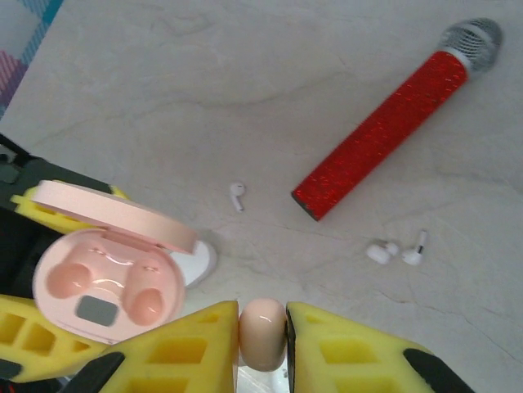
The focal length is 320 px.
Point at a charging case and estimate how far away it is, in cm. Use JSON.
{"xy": [108, 284], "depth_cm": 12.6}
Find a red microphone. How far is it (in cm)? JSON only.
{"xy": [466, 53], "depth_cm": 27.0}
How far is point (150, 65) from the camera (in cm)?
45.0
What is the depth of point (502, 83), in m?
0.297
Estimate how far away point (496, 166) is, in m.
0.283
